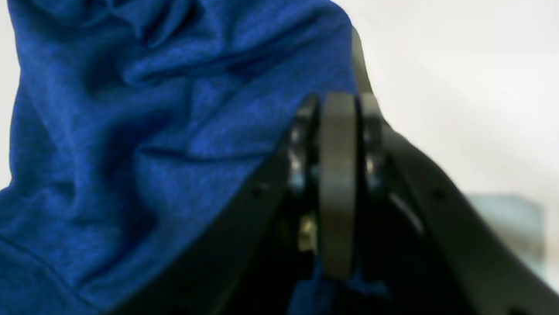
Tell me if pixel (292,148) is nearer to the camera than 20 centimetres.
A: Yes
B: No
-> A
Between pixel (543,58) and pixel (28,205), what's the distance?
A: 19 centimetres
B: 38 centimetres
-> A
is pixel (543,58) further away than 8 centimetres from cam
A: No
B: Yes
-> B
